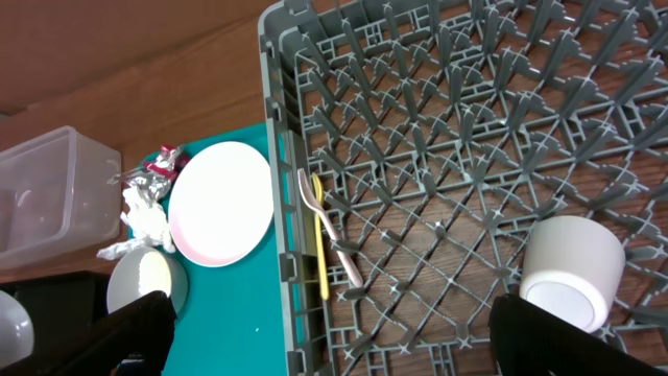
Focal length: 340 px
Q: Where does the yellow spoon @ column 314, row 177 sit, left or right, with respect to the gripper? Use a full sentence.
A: The lateral correction needed for the yellow spoon @ column 314, row 177 is to the left.
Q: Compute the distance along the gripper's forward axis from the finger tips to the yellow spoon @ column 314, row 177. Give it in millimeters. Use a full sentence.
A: Looking down the gripper's axis, the fingertips are behind the yellow spoon @ column 314, row 177 by 336 mm.
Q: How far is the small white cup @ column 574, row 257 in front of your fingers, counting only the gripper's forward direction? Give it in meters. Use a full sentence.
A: Looking down the gripper's axis, the fingertips are behind the small white cup @ column 574, row 257 by 0.15 m.
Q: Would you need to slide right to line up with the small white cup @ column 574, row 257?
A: Yep.
